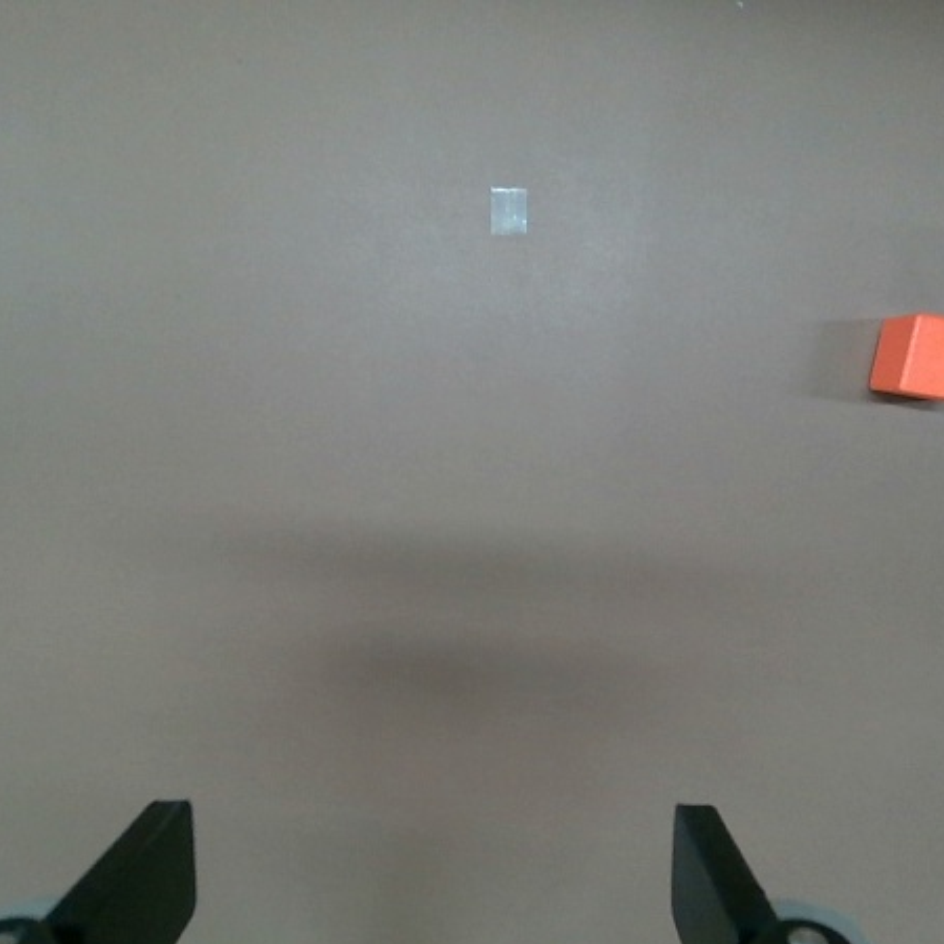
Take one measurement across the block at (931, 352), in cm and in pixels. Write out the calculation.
True size ≈ 5.1 cm
Edges: (924, 397), (937, 316)
Apparent size = √((937 − 924)² + (397 − 316)²) = 82 px
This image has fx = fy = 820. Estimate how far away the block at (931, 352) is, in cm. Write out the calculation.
Depth = focal length × true size ÷ apparent size = 820 × 5.1 ÷ 82 = 51.0 cm
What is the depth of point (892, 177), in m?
0.535
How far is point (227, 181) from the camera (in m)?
0.546
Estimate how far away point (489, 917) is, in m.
0.631
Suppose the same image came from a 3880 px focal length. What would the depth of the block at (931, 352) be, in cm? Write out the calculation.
Depth = focal length × true size ÷ apparent size = 3880 × 5.1 ÷ 82 = 241.3 cm
